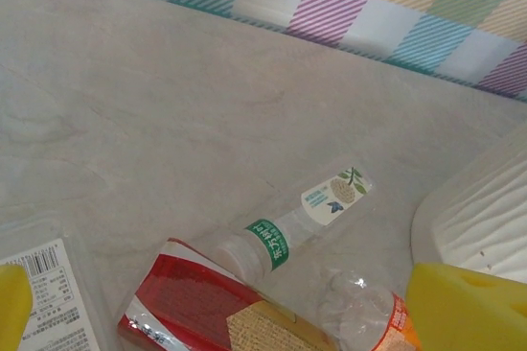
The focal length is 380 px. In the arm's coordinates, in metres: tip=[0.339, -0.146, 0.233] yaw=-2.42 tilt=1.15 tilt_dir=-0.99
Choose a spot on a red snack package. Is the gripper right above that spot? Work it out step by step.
Red snack package: pixel (201, 314)
Going straight down, the gripper lands: below the picture
Error right in the picture ≈ 0.038 m
Error up in the picture ≈ 0.031 m
Picture right, in the arm's axes = (cos(yaw), sin(yaw)) = (cos(-2.42), sin(-2.42)) = (-0.751, -0.661)
Picture up, in the arm's axes = (-sin(yaw), cos(yaw)) = (0.661, -0.751)
Move = error right · picture right + error up · picture up = 0.038 · (-0.751, -0.661) + 0.031 · (0.661, -0.751) = (-0.008, -0.048) m
Goal = tip + move = (0.339, -0.146) + (-0.008, -0.048) = (0.331, -0.194) m
Distance to move = √((-0.008)² + (-0.048)²) = 0.049 m
Lined up (within 0.02 m)? 0.049 ≥ 0.02, so no
